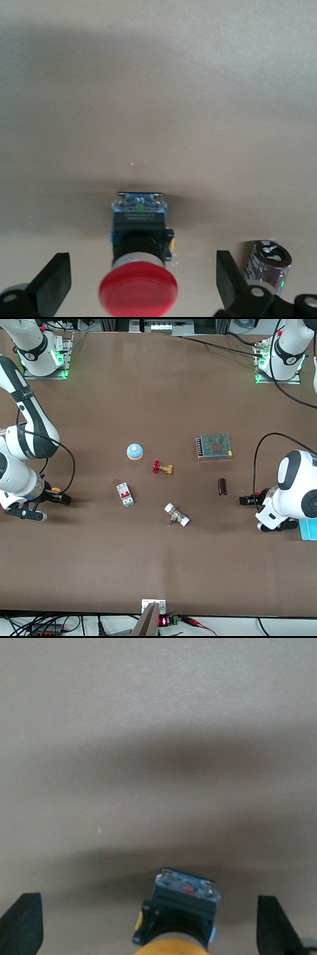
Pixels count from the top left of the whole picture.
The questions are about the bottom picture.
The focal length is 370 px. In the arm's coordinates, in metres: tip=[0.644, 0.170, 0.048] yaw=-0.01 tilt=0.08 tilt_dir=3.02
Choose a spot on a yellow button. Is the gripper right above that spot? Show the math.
Yellow button: pixel (175, 945)
Where the gripper would land: (160, 881)
Offset right in the image ≈ 0.011 m
Offset up in the image ≈ -0.007 m
Image right, in the arm's axes = (cos(yaw), sin(yaw)) = (cos(-0.01), sin(-0.01)) = (1.000, -0.010)
Image up, in the arm's axes = (-sin(yaw), cos(yaw)) = (0.010, 1.000)
Move = offset right · image right + offset up · image up = 0.011 · (1.000, -0.010) + (-0.007) · (0.010, 1.000) = (0.011, -0.007) m
Target = tip + move = (0.644, 0.170) + (0.011, -0.007) = (0.655, 0.163) m
Length of the move = √(0.011² + (-0.007)²) = 0.013 m
Lined up (within 0.02 m)? 0.013 < 0.02, so yes
